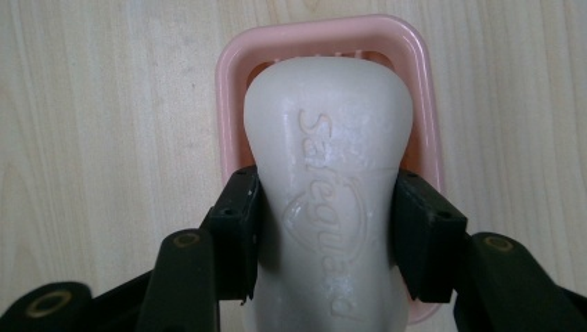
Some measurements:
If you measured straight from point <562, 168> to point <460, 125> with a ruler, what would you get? 5 cm
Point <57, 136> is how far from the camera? 16 cm
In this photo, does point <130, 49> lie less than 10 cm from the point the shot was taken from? No
